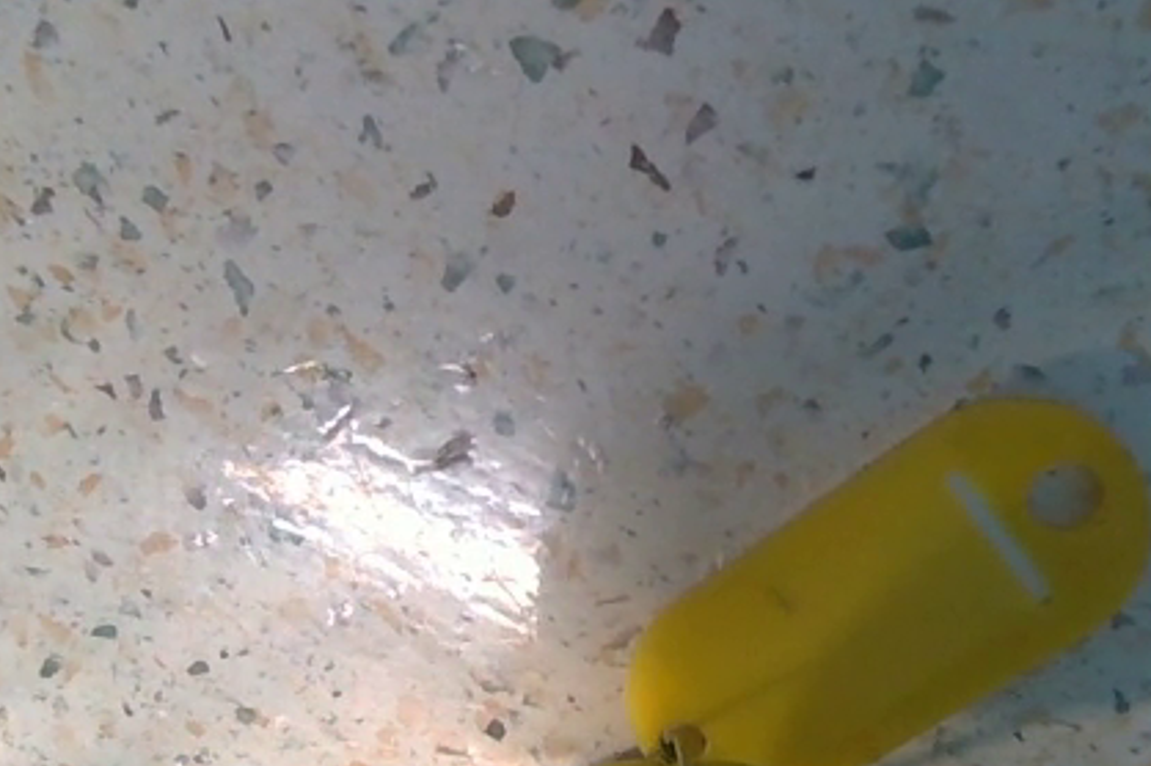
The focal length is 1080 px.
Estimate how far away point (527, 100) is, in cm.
8.4
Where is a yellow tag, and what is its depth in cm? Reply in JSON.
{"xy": [904, 585], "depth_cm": 9.1}
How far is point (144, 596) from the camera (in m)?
0.103
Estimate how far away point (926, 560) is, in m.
0.090
